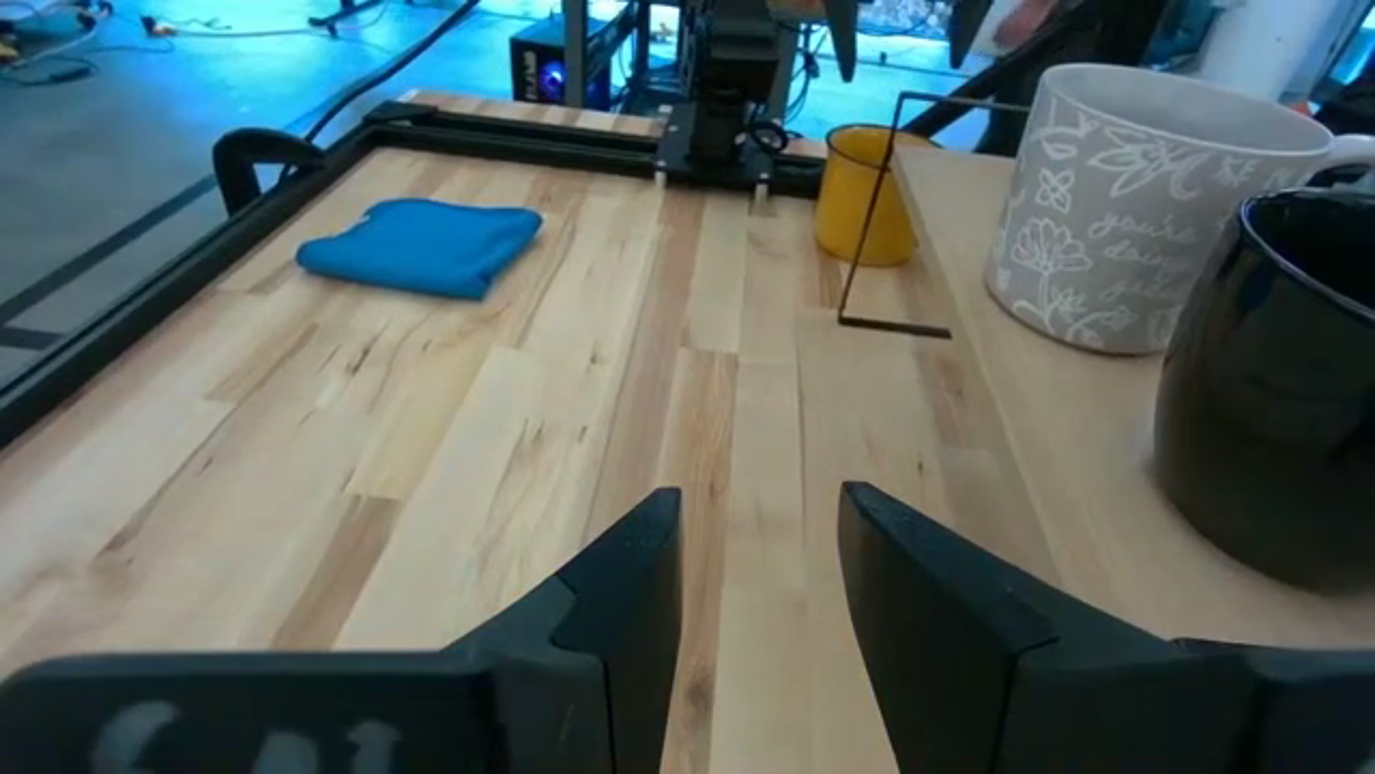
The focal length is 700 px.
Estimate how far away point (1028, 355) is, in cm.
29.2
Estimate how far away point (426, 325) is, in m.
0.51
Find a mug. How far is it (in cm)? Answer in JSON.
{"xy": [1148, 151], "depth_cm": 24.6}
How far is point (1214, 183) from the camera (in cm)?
24.3
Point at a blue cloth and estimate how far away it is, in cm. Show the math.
Location: (426, 246)
Edges: (327, 237), (517, 256)
Span in the image = √((517 - 327)² + (256 - 237)²) = 191 px
Physical span ≈ 15.1 cm
Distance from the camera = focal length · physical span / span in the image = 700 · 15.1 / 191 = 55.3 cm
